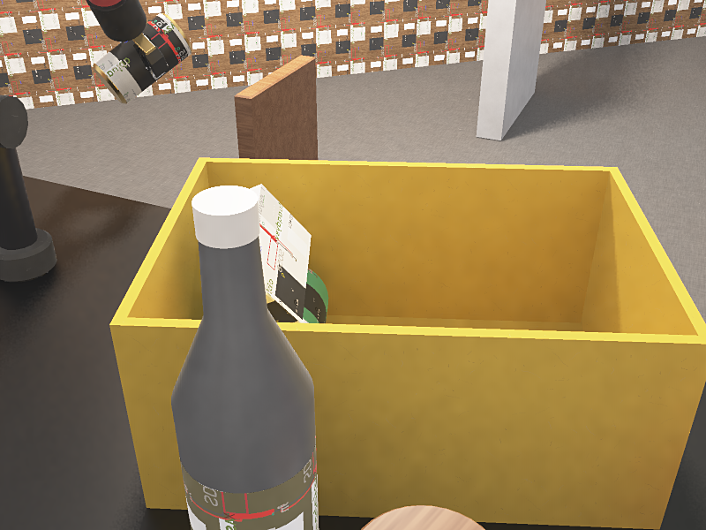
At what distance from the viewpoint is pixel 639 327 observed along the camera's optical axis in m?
0.601

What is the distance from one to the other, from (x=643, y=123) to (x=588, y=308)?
2383mm

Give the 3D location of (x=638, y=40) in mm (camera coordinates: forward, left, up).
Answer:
(3781, -1387, 1091)

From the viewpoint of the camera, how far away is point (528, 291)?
765 mm

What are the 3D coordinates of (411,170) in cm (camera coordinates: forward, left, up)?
(70.3, -5.3, 8.6)

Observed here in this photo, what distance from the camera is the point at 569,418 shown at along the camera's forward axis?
517 mm

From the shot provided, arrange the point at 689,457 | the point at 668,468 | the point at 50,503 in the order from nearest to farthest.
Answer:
the point at 668,468 < the point at 50,503 < the point at 689,457

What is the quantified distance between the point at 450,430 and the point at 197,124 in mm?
2528

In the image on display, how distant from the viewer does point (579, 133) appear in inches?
110.80

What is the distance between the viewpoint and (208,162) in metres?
0.709

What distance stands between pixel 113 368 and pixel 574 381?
429 mm

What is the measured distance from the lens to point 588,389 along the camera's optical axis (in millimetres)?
504

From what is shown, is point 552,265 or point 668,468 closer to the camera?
point 668,468

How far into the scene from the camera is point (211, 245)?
0.354 metres

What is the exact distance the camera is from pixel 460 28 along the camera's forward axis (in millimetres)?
3444

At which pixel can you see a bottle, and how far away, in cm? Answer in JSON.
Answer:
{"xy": [242, 388], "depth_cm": 38.2}

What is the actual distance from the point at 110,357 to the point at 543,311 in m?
0.423

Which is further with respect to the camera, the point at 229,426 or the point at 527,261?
the point at 527,261
